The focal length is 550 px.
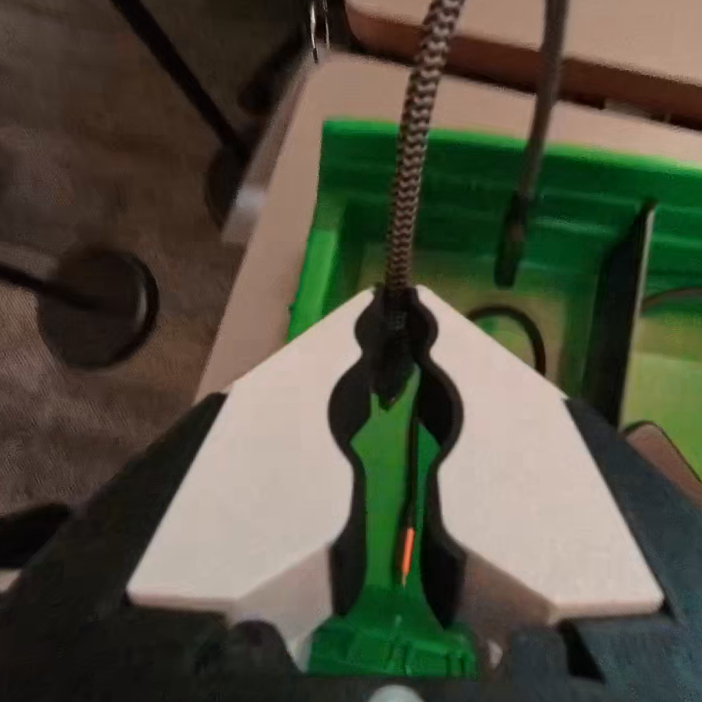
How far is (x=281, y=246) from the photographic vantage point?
1.075ft

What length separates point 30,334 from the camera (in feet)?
3.914

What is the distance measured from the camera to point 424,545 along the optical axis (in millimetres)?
79

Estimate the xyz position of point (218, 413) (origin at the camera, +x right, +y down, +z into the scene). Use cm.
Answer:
(-2.1, 1.0, 9.3)

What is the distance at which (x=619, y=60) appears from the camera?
29.5 centimetres

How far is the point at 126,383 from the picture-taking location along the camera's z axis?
114.3 cm

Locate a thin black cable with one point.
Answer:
[538,342]

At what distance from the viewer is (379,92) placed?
1.086 feet

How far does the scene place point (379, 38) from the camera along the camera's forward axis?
34.2 centimetres

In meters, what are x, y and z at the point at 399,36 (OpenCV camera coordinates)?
(0.032, -0.195, 0.335)

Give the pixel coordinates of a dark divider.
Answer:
[614,322]

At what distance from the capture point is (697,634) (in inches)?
2.28

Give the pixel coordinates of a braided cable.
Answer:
(417, 79)

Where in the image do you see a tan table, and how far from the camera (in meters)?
(632,1), 0.300 meters
